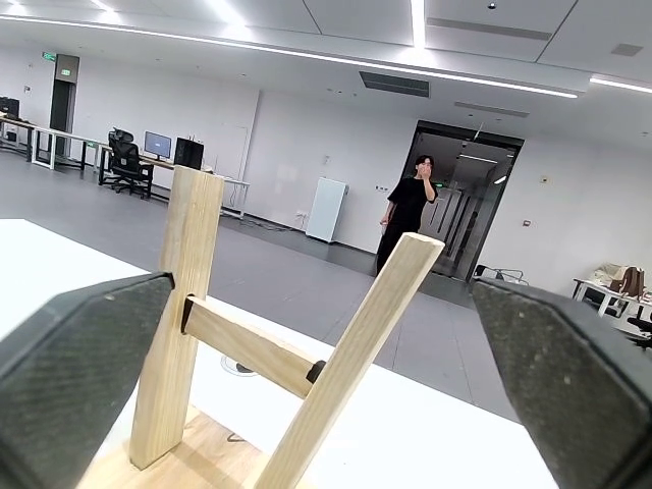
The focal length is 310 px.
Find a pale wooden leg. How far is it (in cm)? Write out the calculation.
Location: (196, 201)
Endpoints: (152, 461), (200, 172)
Apparent size = sqrt((200 - 152)^2 + (461 - 172)^2) = 293 px
True size: about 20.7 cm
Distance from the camera = focal length * true size / apparent size = 310 * 20.7 / 293 = 21.9 cm
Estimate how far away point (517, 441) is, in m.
0.395
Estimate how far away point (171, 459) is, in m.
0.225
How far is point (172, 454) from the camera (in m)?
0.229
